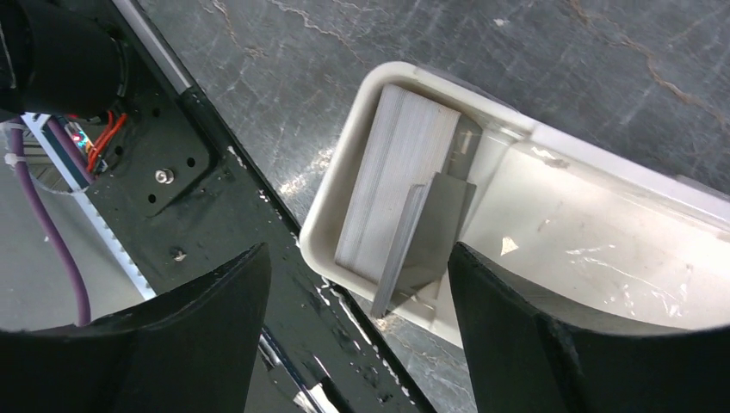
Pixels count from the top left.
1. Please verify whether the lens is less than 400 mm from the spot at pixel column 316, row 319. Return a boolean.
True
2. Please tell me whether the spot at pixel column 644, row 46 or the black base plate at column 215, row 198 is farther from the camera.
The black base plate at column 215, row 198.
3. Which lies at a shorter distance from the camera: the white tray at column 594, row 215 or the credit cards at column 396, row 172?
The credit cards.
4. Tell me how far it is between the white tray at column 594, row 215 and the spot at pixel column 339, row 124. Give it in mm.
147 mm.
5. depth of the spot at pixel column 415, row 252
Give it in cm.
15 cm.
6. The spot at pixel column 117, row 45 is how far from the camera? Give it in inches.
9 in.
